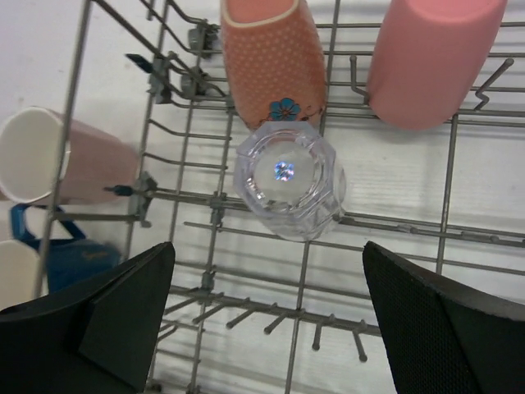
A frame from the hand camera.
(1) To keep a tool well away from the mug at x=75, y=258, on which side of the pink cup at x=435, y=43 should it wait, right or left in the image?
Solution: Right.
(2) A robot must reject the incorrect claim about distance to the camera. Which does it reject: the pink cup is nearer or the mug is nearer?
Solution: The mug is nearer.
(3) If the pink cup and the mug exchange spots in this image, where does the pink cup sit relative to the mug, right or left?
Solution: Left.
